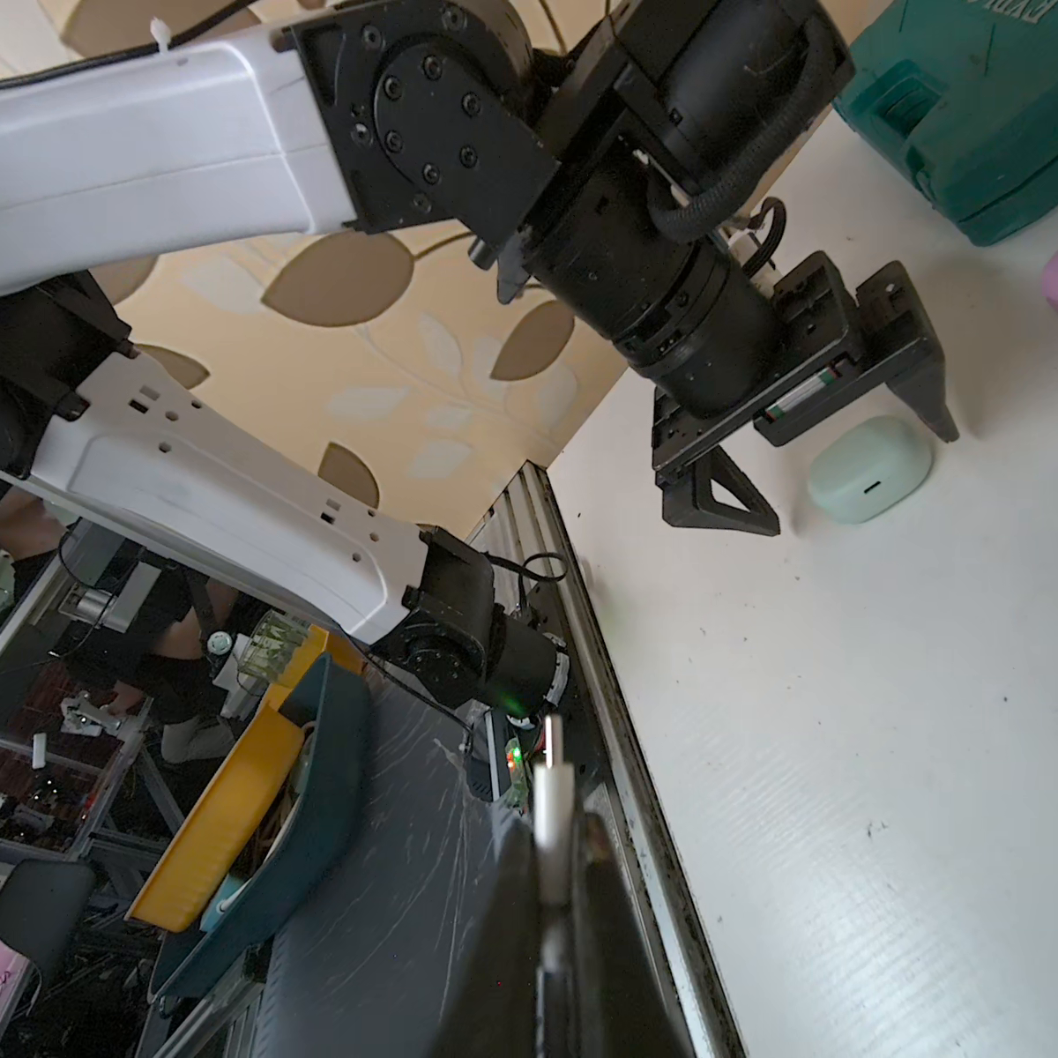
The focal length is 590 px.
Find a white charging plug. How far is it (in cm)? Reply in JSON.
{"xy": [550, 779], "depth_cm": 8.9}
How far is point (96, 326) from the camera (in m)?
0.284
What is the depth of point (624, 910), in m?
0.075
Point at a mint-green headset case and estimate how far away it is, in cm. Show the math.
Location: (872, 468)
Opposite edges: (845, 431), (896, 504)
Size in the image = sqrt((896 - 845)^2 + (504 - 431)^2) = 89 px
Physical size ≈ 4.4 cm
Depth = focal length * physical size / size in the image = 590 * 4.4 / 89 = 29.2 cm
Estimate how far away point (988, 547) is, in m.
0.255
